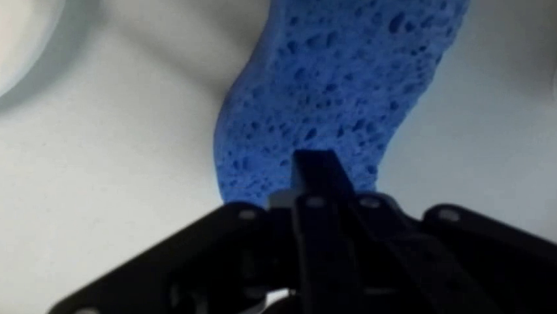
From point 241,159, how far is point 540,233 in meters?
0.186

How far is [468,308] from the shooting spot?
8.6cm

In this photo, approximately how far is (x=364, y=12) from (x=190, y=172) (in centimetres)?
10.1

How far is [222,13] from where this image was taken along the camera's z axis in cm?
17.2

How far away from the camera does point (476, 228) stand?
12.1cm

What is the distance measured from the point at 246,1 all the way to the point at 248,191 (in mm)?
72

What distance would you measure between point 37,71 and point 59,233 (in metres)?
0.083

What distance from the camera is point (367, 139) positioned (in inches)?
7.42

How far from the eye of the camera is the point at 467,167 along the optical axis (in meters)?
0.240

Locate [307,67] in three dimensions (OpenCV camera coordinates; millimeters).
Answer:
(10, -31, 166)

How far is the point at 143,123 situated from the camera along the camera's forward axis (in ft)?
0.631

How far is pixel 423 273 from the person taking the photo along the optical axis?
0.097 metres

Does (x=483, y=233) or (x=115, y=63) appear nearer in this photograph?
(x=483, y=233)

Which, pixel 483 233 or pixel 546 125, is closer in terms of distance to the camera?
pixel 483 233

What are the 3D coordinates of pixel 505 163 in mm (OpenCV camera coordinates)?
(107, 2, 243)

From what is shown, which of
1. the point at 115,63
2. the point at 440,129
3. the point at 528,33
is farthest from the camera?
the point at 440,129

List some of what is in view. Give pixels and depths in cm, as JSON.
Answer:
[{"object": "white desk", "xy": [86, 209], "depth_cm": 21.2}, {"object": "blue sponge", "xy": [347, 38], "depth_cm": 16.3}]

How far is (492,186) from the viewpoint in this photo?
25.0 cm
